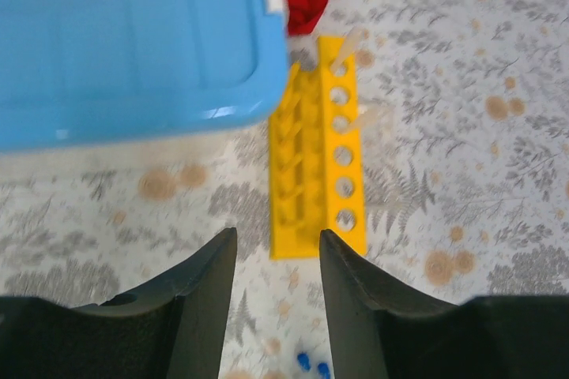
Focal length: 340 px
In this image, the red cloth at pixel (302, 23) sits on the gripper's right.
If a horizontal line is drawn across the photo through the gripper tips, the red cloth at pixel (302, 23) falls above it.
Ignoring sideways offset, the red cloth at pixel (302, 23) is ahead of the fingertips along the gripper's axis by 37 centimetres.
